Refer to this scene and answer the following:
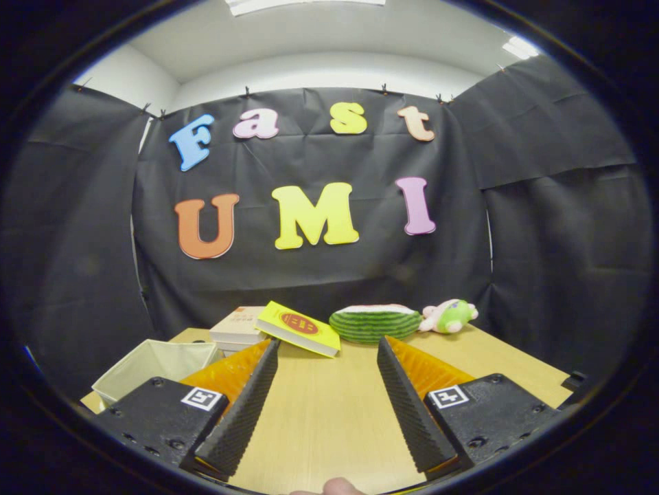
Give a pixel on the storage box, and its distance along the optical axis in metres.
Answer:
[154, 368], 0.320 metres

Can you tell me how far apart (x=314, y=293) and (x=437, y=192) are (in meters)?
0.748

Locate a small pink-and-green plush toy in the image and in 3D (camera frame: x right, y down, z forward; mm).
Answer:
(449, 315), at (376, 237, 600)

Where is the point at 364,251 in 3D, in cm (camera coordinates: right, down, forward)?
(13.9, 1.7, 89.2)

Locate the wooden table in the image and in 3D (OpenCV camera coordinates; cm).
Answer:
[319,412], at (-1.9, 36.2, 31.9)

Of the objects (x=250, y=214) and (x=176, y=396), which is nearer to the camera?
(x=176, y=396)

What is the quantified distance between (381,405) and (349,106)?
4.283ft

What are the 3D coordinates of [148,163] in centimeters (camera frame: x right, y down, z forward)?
(-96.4, -52.9, 83.1)

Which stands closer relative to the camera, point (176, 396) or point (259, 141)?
point (176, 396)

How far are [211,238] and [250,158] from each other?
43.5cm

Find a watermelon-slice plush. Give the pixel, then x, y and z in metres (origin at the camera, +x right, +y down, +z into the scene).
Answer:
(376, 322), at (0.140, 0.251, 0.621)

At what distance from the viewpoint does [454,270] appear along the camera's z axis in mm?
917

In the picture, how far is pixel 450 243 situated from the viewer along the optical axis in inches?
36.43

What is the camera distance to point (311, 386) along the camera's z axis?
1.390ft

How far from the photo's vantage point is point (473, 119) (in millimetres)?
824

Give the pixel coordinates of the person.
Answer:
(336, 487)

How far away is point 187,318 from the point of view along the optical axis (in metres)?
0.843

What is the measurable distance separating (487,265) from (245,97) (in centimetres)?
160.1

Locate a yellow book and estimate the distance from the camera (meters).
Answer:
[300,328], 0.611 meters

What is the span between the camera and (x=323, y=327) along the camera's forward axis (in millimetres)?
685

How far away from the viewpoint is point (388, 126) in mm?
927

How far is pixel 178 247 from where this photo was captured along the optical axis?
33.27 inches

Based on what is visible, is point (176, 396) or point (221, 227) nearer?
point (176, 396)
